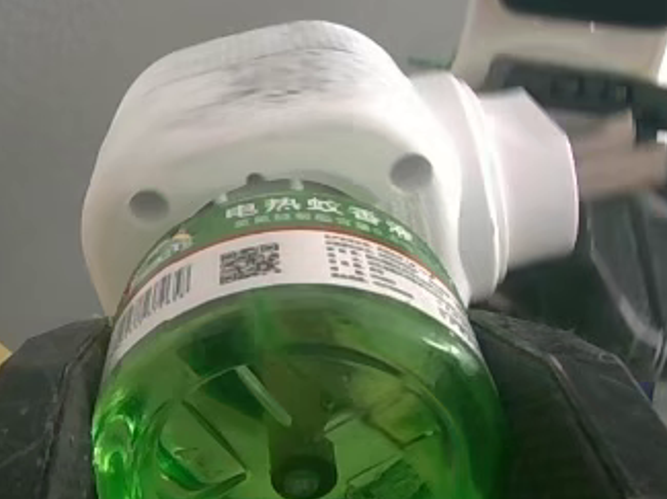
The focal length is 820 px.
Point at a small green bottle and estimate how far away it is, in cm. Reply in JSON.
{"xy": [300, 421], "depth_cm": 8.0}
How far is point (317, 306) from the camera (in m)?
0.073
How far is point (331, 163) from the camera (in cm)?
10.6
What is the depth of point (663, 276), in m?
0.158
